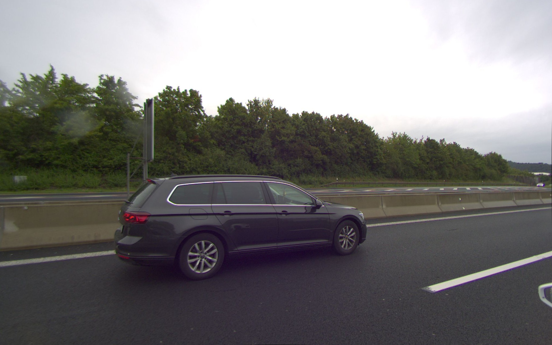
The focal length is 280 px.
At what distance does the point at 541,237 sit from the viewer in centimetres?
703

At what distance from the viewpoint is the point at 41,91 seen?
2840 cm

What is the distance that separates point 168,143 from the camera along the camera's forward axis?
34.9 m

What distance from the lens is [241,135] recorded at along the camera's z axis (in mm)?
40172

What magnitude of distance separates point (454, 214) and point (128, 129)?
32.7 metres

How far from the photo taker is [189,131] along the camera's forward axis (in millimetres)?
37582

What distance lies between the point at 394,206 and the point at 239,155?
2989cm

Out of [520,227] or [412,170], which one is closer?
[520,227]

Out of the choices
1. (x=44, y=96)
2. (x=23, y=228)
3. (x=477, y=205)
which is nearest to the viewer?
(x=23, y=228)

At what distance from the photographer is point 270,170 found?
4051 centimetres

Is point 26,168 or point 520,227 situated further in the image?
point 26,168

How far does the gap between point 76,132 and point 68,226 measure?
26.9 meters

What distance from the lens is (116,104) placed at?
107 ft

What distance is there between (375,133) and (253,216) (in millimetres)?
62274

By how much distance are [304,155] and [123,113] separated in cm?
2541

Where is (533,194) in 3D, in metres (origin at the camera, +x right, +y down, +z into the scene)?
(15.68, 1.17, 17.37)

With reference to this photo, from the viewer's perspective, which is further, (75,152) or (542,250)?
(75,152)

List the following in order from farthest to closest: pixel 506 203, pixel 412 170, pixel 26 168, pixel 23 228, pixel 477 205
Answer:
pixel 412 170, pixel 26 168, pixel 506 203, pixel 477 205, pixel 23 228

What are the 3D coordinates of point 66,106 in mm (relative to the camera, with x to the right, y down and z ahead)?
(-23336, -7213, 31225)

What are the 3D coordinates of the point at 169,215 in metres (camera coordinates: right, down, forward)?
(-1.46, 0.53, 3.81)

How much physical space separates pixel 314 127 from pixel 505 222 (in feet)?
140

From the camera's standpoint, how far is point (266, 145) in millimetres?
39621

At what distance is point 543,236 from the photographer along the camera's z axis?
23.5 feet
